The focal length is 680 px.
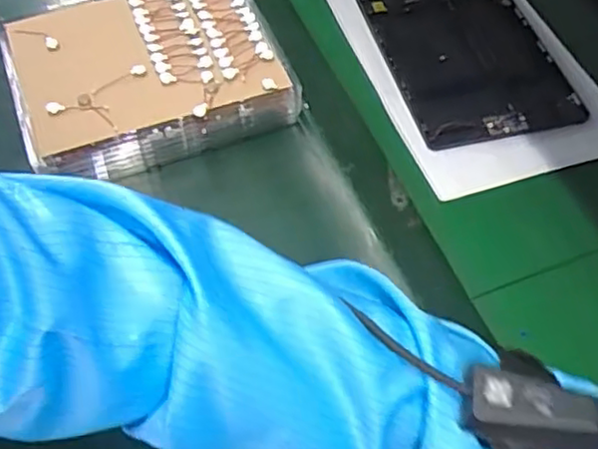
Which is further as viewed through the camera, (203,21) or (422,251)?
(203,21)

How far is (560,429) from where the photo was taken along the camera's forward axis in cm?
31.9

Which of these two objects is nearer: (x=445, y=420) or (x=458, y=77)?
(x=445, y=420)

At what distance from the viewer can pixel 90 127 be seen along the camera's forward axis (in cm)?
51.8

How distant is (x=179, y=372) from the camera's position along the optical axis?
11.90 inches

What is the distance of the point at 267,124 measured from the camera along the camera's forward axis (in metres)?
0.55

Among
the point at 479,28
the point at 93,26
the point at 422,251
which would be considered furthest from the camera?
the point at 479,28

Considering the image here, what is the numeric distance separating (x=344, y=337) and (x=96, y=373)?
0.12m

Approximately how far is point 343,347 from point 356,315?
0.02 meters

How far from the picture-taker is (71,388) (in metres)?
0.28

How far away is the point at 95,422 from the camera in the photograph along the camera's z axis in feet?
1.01

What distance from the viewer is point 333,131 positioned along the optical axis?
0.56 meters

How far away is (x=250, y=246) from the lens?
1.070 feet

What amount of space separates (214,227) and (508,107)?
36.9 cm

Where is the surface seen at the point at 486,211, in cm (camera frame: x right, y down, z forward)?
(15.0, -1.1, 53.9)

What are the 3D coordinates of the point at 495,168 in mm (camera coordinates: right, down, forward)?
(164, -47, 561)

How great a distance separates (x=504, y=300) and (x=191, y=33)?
0.33 metres

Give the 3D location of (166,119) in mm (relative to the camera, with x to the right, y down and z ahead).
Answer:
(-101, -80, 514)

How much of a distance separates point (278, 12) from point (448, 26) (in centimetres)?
16.5

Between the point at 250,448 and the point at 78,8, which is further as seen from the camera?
the point at 78,8

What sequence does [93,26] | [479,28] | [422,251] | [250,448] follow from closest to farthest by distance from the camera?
[250,448] < [422,251] < [93,26] < [479,28]

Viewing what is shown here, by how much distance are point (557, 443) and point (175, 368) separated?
0.18 metres

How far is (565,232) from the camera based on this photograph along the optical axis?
0.54m
